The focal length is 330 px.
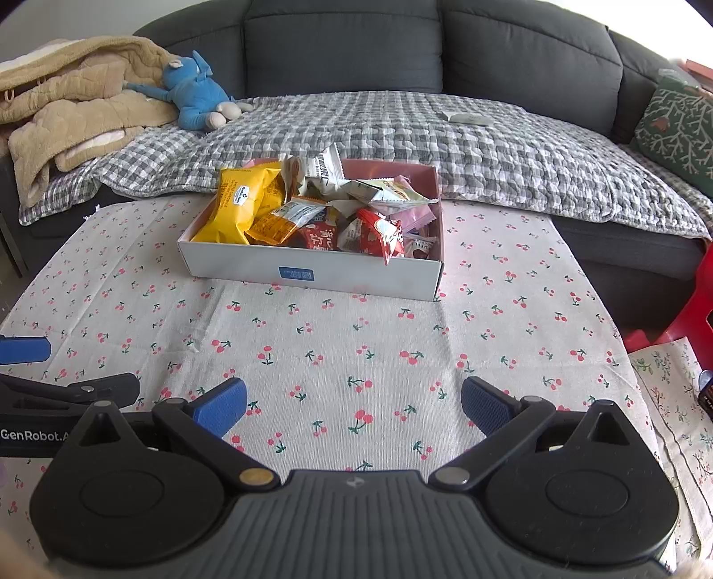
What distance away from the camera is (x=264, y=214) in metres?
0.332

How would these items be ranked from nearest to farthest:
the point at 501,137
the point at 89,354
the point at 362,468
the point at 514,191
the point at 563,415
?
1. the point at 563,415
2. the point at 362,468
3. the point at 89,354
4. the point at 514,191
5. the point at 501,137

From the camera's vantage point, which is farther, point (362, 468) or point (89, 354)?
point (89, 354)

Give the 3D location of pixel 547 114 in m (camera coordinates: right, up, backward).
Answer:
(0.547, 0.531, -0.703)

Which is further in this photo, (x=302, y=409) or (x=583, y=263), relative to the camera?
(x=583, y=263)

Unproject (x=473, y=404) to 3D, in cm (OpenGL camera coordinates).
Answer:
(4.5, -3.8, -11.5)

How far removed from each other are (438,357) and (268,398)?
13.0 cm

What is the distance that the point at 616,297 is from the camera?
0.511m

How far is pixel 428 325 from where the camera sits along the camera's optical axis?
27.0 centimetres

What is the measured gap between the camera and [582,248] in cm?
44.4

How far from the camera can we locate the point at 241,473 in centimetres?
5.7

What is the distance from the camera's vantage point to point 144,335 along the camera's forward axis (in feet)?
0.893

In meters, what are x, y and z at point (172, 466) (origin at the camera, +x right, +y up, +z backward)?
(-0.036, -0.033, -0.053)

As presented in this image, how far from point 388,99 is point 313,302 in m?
0.613

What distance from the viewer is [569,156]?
415mm

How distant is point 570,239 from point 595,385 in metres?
0.303

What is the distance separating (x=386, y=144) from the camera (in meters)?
0.429

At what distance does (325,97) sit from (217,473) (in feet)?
2.856

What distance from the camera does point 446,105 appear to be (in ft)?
2.021

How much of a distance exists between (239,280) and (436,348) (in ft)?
0.645

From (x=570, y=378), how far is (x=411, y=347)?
0.454 ft

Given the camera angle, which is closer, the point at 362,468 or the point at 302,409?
the point at 362,468

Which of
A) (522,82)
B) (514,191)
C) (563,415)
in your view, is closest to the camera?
(563,415)
